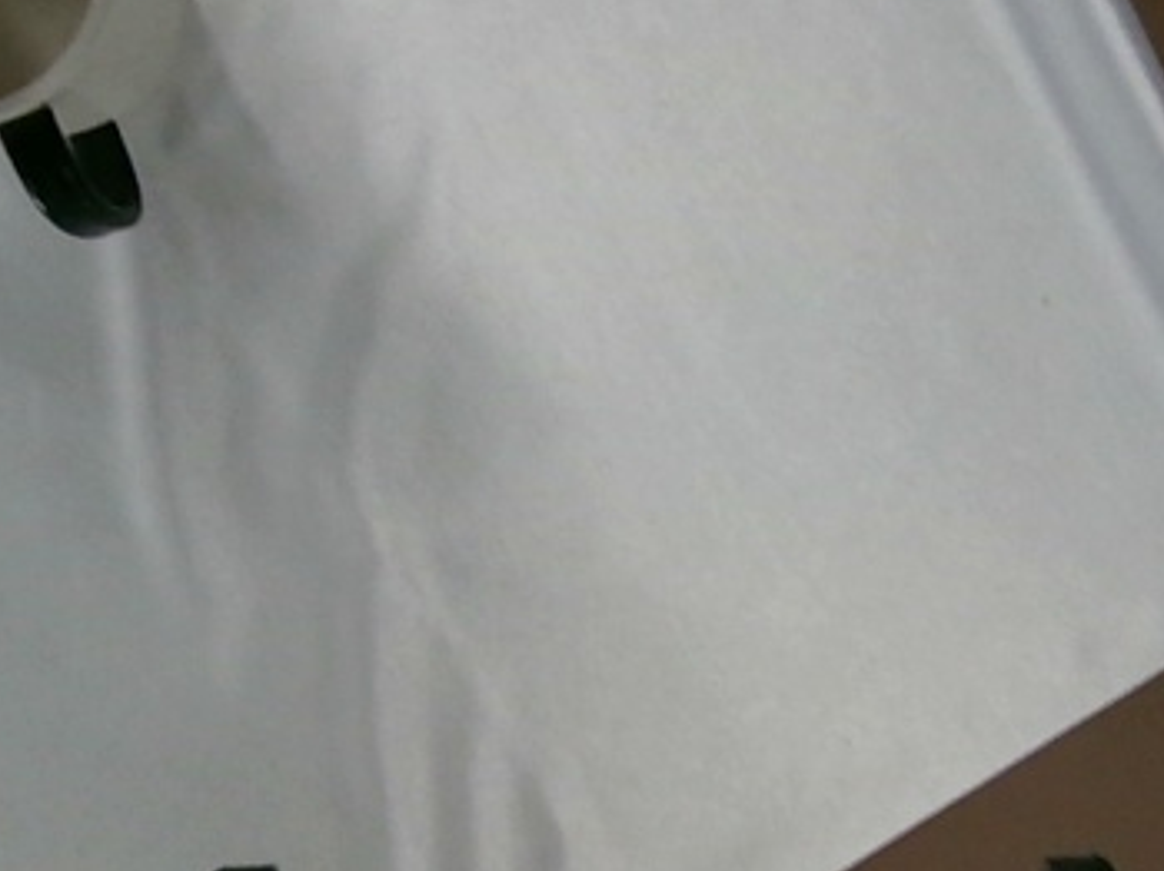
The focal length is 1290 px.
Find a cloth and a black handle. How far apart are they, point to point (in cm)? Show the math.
Cloth: pixel (683, 373), depth ≈ 46.2 cm
Black handle: pixel (74, 174), depth ≈ 36.7 cm
Difference in the image plane ≈ 17.8 cm
Depth difference = 46.2 - 36.7 = 9.5 cm
Total distance = sqrt(difference in the image plane^2 + depth difference^2) = sqrt(17.8^2 + 9.5^2) = 20.2 cm
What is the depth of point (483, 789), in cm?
46.7
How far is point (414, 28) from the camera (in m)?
0.43
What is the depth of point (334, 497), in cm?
44.8
